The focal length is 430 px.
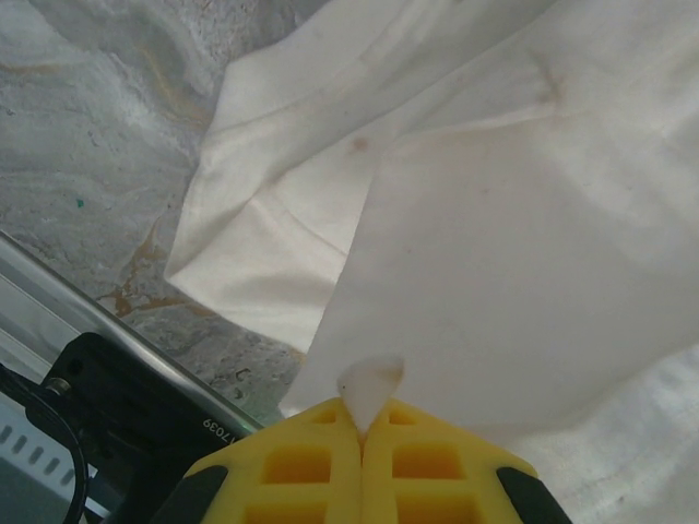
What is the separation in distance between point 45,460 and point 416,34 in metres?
0.301

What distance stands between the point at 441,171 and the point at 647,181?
78 millimetres

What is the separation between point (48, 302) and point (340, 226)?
0.158 metres

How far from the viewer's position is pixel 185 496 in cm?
5.6

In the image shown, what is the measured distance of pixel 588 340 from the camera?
17.6 cm

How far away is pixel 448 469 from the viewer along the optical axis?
69mm

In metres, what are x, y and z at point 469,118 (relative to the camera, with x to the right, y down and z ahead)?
(0.043, -0.054, 0.160)

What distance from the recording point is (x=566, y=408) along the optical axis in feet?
0.585

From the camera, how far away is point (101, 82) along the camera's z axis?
0.568ft

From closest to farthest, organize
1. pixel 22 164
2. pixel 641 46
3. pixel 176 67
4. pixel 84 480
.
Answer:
pixel 641 46 → pixel 176 67 → pixel 22 164 → pixel 84 480

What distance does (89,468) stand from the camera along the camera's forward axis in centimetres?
23.9

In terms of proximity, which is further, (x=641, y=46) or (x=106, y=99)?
(x=106, y=99)

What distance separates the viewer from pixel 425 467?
0.071 m

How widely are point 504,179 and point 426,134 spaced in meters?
0.035

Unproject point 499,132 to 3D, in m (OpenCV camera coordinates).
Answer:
(0.055, -0.049, 0.161)

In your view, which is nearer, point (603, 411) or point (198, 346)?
point (603, 411)

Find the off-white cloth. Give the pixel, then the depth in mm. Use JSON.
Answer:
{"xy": [492, 251], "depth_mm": 170}

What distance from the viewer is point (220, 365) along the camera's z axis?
0.694 ft
